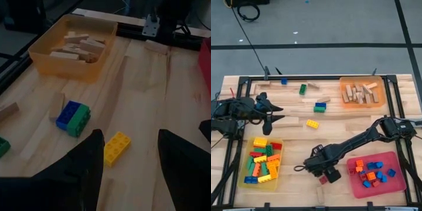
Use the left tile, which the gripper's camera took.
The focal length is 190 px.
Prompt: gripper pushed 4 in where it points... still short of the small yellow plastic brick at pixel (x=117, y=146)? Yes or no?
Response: yes

